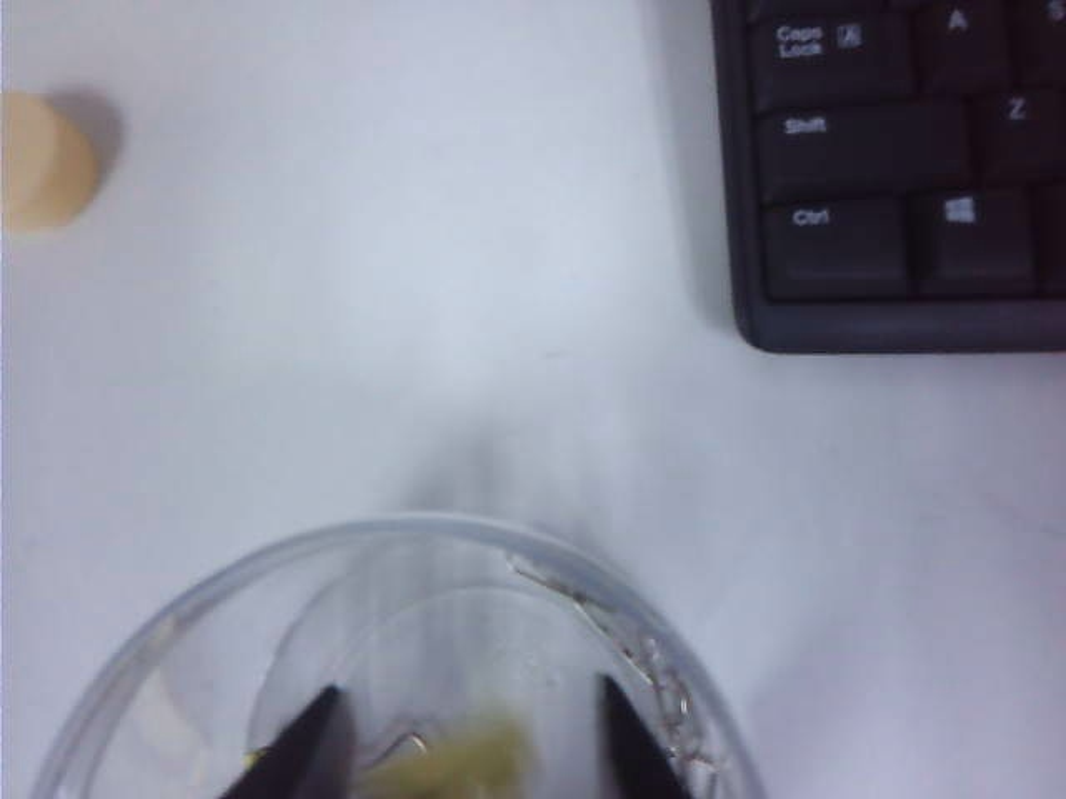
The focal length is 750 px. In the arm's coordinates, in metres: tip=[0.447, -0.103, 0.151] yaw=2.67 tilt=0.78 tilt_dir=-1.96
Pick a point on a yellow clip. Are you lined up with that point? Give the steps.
Yellow clip: at (478, 758)
Where the gripper would land, going straight down: (525, 668)
Gap right in the image: about -0.009 m
Gap up in the image: about -0.017 m
Image right, in the arm's axes = (cos(yaw), sin(yaw)) = (cos(2.67), sin(2.67)) = (-0.891, 0.454)
Image up, in the arm's axes = (-sin(yaw), cos(yaw)) = (-0.454, -0.891)
Move = gap right * image right + gap up * image up = -0.009 * (-0.891, 0.454) + (-0.017) * (-0.454, -0.891) = (0.016, 0.011) m
Target = tip + move = (0.447, -0.103) + (0.016, 0.011) = (0.463, -0.092) m
Distance to move = sqrt(0.016^2 + 0.011^2) = 0.019 m
Lined up (within 0.02 m)? 0.019 < 0.02, so yes
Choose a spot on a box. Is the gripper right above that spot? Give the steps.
Box: at (149, 641)
Where the gripper would land, going straight down: (525, 668)
Gap right in the image: about -0.084 m
Gap up in the image: about 0.003 m
Image right, in the arm's axes = (cos(yaw), sin(yaw)) = (cos(2.67), sin(2.67)) = (-0.891, 0.454)
Image up, in the arm's axes = (-sin(yaw), cos(yaw)) = (-0.454, -0.891)
Move = gap right * image right + gap up * image up = -0.084 * (-0.891, 0.454) + 0.003 * (-0.454, -0.891) = (0.073, -0.041) m
Target = tip + move = (0.447, -0.103) + (0.073, -0.041) = (0.520, -0.144) m
Distance to move = sqrt(0.073^2 + (-0.041)^2) = 0.084 m
Lined up (within 0.02 m)? 0.084 >= 0.02, so no
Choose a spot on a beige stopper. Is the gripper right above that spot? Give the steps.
Beige stopper: at (42, 157)
Where the gripper would land, going straight down: (525, 668)
Gap right in the image: about -0.121 m
Gap up in the image: about 0.116 m
Image right, in the arm's axes = (cos(yaw), sin(yaw)) = (cos(2.67), sin(2.67)) = (-0.891, 0.454)
Image up, in the arm's axes = (-sin(yaw), cos(yaw)) = (-0.454, -0.891)
Move = gap right * image right + gap up * image up = -0.121 * (-0.891, 0.454) + 0.116 * (-0.454, -0.891) = (0.055, -0.158) m
Target = tip + move = (0.447, -0.103) + (0.055, -0.158) = (0.502, -0.261) m
Distance to move = sqrt(0.055^2 + (-0.158)^2) = 0.167 m
Lined up (within 0.02 m)? 0.167 >= 0.02, so no
